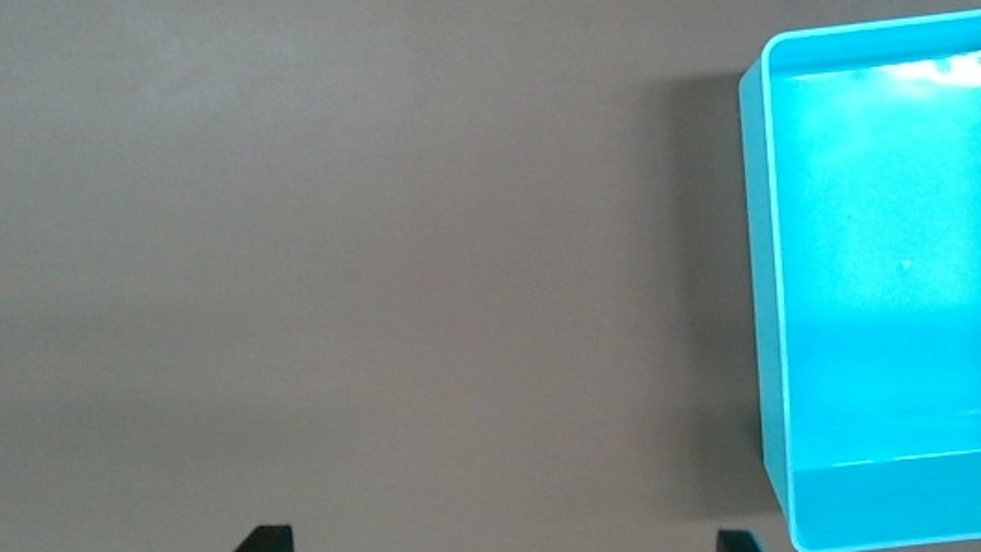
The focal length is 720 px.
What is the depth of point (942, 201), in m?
0.514
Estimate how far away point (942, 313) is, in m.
0.528
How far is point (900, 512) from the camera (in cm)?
47.6
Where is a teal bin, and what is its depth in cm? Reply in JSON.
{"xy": [948, 164], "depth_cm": 51.0}
